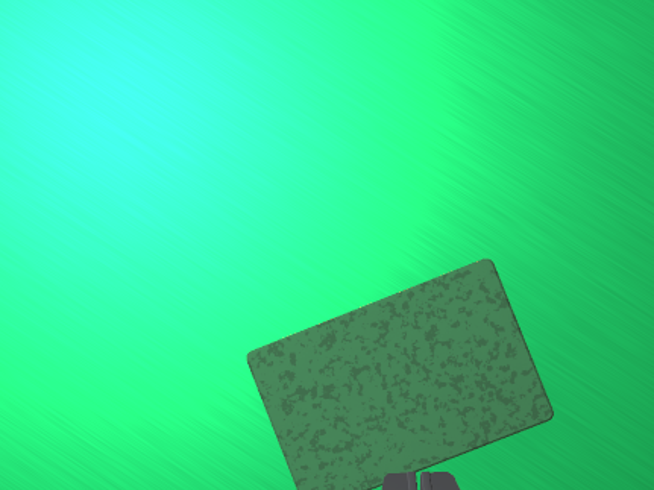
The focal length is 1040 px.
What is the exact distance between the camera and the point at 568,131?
0.435 meters

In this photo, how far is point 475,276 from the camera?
41.0cm

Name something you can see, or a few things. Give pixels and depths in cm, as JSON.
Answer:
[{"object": "sponge", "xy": [399, 384], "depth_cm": 40.9}]

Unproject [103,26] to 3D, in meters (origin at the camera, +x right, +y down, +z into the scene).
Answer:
(-0.096, -0.093, 0.448)

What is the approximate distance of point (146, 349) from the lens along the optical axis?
440mm

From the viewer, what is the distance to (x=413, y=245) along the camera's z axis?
43.6 cm

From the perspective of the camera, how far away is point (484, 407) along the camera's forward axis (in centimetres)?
40.7

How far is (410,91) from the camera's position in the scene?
44.0cm

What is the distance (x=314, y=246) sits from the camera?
43.8 centimetres

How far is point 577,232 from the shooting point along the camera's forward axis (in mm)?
433

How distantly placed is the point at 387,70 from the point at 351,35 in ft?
0.070

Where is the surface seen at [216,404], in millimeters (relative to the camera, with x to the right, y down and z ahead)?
(-47, 67, 437)
